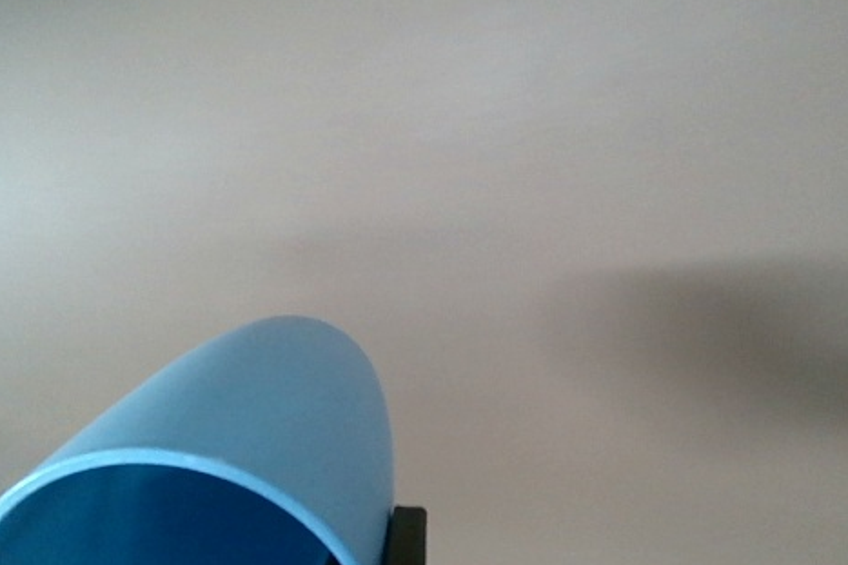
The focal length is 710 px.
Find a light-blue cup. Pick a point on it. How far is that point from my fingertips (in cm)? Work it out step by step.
Where the fingertips would meet: pixel (388, 549), depth ~ 16.4 cm
Light-blue cup: pixel (238, 471), depth ~ 11.3 cm
Forward = object depth - fingertip depth = 11.3 - 16.4 = -5.1 cm
Right of the fingertips ~ -2.1 cm
Down from the fingertips ~ -3.1 cm
Distance = sqrt(forward**2 + right**2 + down**2) = sqrt((-5.1)**2 + (-2.1)**2 + (-3.1)**2) = 6.3 cm
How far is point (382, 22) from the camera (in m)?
0.38
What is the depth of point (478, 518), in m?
0.44
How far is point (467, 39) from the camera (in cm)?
35.8
